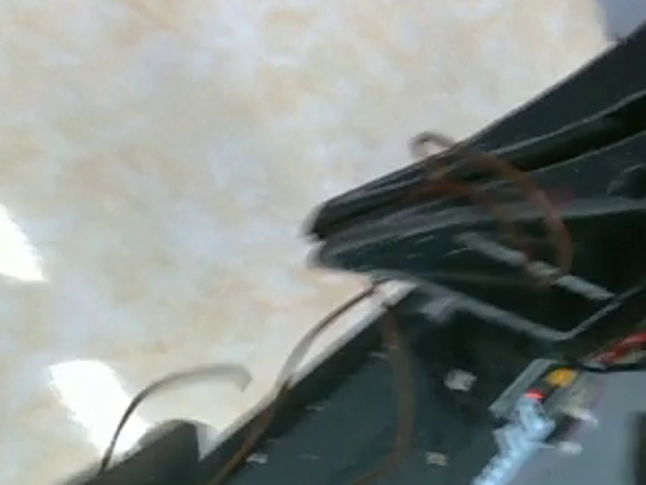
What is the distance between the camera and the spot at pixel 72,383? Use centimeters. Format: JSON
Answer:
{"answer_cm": 39.5}
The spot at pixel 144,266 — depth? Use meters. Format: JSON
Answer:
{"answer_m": 0.426}
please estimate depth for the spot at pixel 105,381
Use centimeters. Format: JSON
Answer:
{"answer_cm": 40.4}
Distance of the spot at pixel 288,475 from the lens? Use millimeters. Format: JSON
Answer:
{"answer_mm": 452}
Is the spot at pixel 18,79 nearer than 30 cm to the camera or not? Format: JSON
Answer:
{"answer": false}
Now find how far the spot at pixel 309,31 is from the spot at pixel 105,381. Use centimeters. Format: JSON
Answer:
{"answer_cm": 23.6}
